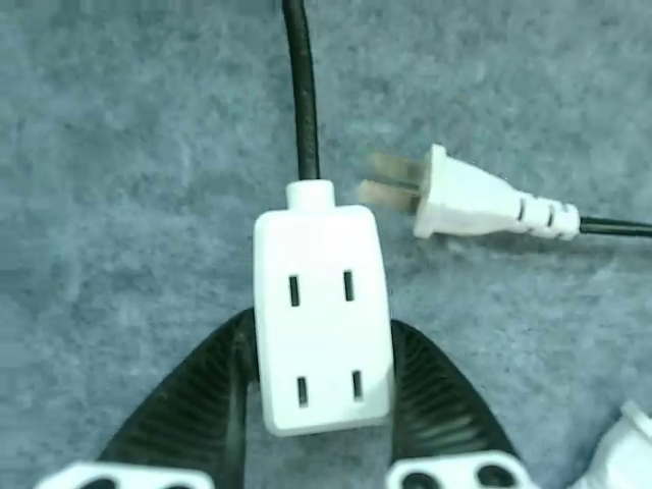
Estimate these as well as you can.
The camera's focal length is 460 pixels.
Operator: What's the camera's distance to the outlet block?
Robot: 0.113 m
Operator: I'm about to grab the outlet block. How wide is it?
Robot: 0.033 m
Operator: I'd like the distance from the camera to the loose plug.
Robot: 0.140 m
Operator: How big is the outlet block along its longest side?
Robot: 0.061 m
